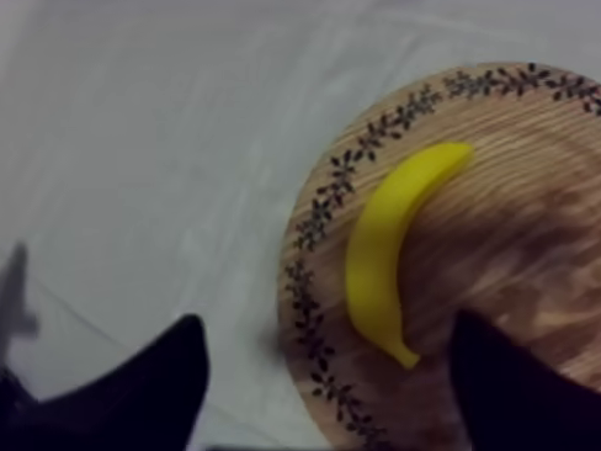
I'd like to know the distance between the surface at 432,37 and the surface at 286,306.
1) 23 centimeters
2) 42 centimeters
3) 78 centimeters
1)
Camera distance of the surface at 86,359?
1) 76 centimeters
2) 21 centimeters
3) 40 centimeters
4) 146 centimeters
3)
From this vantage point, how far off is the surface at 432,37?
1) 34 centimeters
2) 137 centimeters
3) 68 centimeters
1)
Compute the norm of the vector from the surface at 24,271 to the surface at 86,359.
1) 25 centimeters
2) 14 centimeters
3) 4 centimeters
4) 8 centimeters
2)
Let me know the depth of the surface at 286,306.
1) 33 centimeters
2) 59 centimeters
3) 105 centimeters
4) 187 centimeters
1)
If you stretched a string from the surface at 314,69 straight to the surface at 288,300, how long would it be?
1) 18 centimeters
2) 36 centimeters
1)
